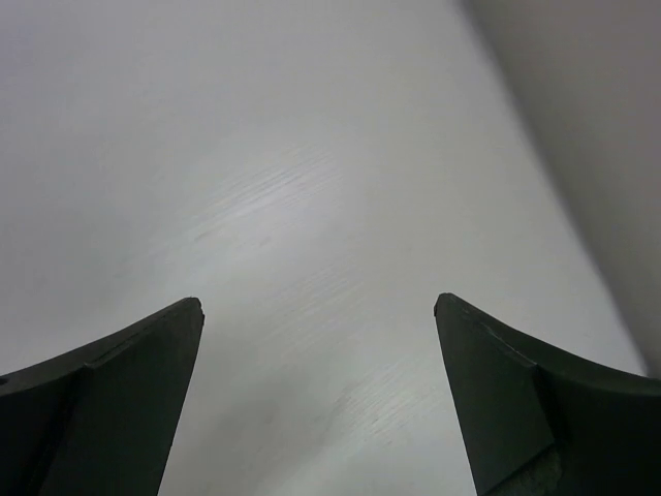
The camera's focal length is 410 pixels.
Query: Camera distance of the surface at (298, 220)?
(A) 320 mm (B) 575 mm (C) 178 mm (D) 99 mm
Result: (A)
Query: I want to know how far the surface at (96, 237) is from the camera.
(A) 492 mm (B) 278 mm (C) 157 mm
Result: (B)
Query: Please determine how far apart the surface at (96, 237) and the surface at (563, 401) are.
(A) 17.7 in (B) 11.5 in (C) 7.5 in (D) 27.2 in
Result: (B)
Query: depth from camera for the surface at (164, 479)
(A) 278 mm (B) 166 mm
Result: (A)
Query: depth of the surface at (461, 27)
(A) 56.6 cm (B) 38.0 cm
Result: (B)
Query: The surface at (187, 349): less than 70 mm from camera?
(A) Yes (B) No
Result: (B)
